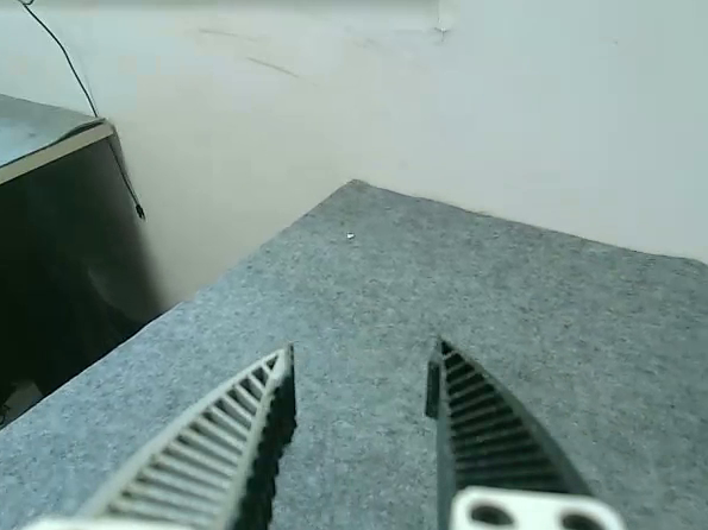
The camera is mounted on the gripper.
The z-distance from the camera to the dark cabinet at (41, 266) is 1154mm.
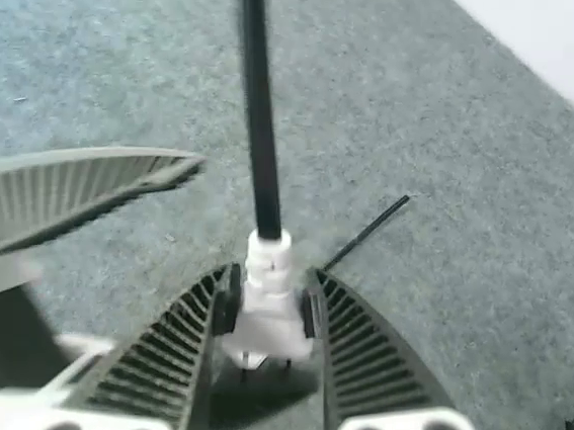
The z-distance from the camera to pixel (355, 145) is 397mm.
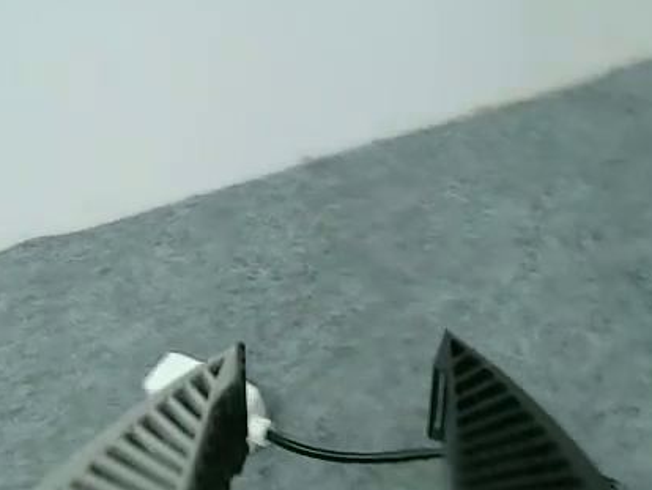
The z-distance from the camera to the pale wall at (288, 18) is 417mm.
